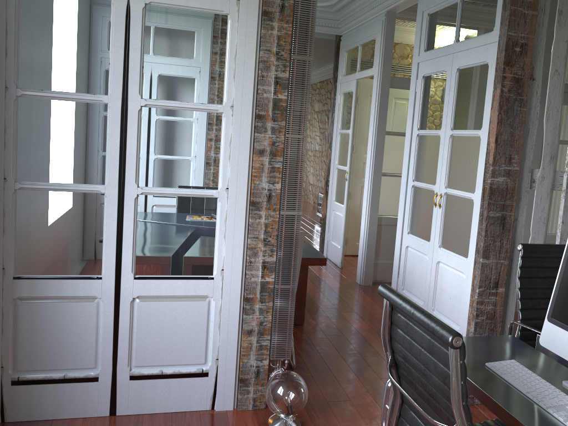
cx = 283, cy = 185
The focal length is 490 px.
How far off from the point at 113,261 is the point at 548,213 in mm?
2463

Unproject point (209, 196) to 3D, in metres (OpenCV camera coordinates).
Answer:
(-0.38, 0.05, 2.51)

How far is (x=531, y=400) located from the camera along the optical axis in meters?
1.49

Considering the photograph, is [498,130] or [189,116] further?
[498,130]

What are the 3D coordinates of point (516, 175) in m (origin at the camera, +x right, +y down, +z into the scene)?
(1.31, -0.06, 2.76)

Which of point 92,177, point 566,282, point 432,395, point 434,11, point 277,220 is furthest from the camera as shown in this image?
point 434,11

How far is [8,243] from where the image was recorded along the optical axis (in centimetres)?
231

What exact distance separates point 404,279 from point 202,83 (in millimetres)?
2661

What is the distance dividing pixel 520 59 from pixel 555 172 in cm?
71

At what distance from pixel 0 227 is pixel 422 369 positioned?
1.95 metres

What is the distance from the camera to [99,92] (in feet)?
7.68

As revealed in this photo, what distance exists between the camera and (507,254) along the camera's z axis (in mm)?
2806

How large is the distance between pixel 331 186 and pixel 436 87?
2.49 metres

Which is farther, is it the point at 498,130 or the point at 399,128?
the point at 399,128

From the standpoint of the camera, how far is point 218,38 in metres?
2.44

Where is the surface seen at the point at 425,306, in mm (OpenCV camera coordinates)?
(1111, 952, 3865)

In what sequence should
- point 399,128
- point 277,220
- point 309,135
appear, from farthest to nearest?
point 309,135 → point 399,128 → point 277,220

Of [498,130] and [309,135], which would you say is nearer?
[498,130]

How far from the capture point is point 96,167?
2374mm

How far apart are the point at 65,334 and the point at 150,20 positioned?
159 centimetres

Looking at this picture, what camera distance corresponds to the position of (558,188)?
291cm

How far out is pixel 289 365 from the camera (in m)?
3.19

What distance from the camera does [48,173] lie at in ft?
7.64
